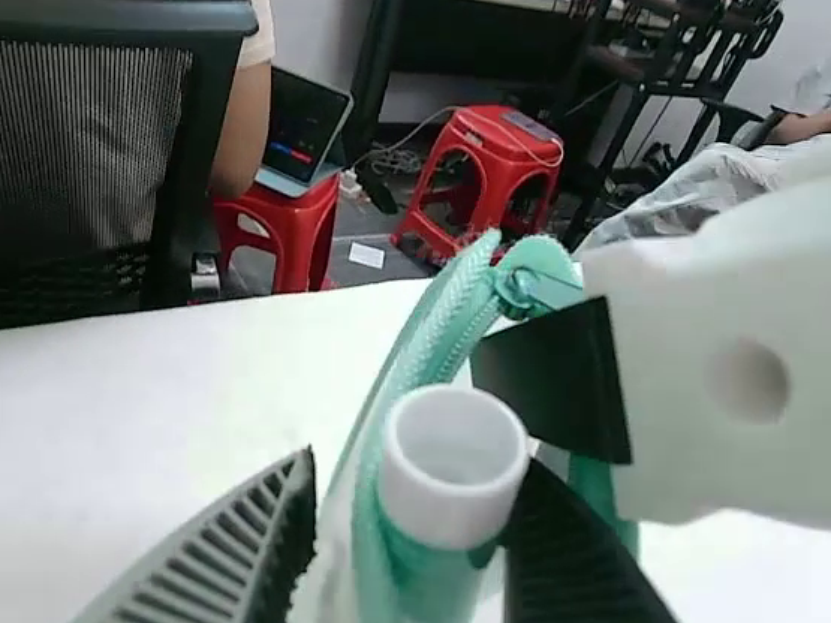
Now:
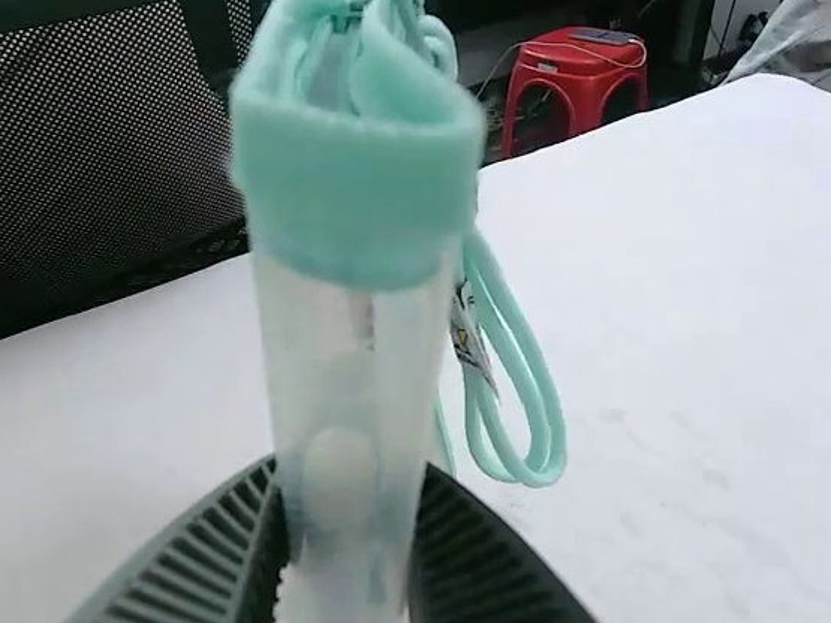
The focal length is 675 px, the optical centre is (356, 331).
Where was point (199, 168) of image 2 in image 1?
[99, 193]
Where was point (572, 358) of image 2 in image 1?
hidden
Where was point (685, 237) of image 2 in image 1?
hidden
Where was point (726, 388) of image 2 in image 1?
hidden
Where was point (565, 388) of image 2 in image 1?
hidden
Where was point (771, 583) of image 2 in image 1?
out of view
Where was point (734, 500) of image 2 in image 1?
out of view
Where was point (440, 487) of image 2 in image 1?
on the gripper
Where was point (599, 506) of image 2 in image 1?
out of view
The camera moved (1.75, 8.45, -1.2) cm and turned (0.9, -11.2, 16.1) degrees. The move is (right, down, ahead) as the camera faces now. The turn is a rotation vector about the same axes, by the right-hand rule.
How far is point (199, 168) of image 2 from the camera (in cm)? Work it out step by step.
Match in image 1: (99, 193)
Lens distortion: small
With the camera's turn undone = (99, 193) rotated by (-0.9, 11.2, -16.1) degrees = (216, 266)
Parallax in y = 266 - 168 = 98 px
Pixels from centre = 266 - 331 = -65 px
Depth = (focal length · move down - pixels from centre · move ahead) / parallax = (675 · 8.45 - (-65) · (-1.2)) / 98 = (5703.75 - 78) / 98 = 5625.75 / 98 = 57.4 cm
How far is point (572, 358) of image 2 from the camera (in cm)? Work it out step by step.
Match in image 1: hidden, so can't triangulate
Depth ≈ 35.5 cm
